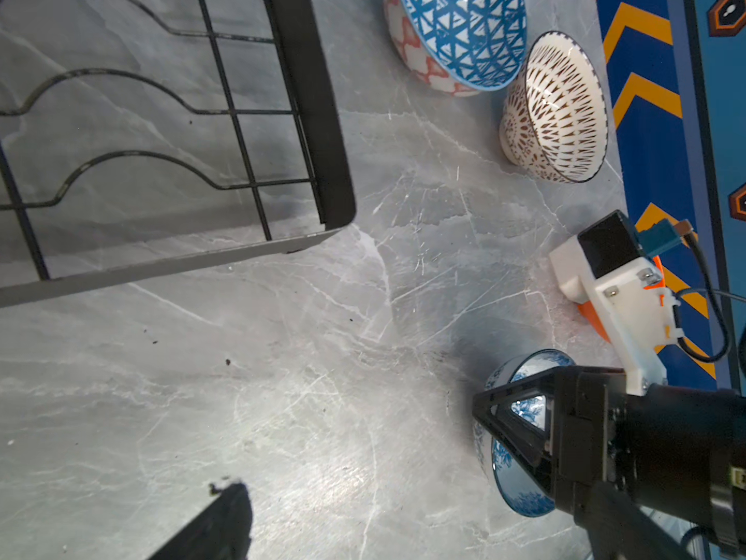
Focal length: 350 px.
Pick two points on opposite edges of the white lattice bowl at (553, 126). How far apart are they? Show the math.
Physical size ≈ 12.1 cm
Edges: (543, 178), (575, 42)
Size in pixels = sqrt((575 - 543)^2 + (178 - 42)^2) = 140 px
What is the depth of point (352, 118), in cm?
24.6
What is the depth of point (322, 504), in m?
0.230
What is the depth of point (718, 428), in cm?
14.8
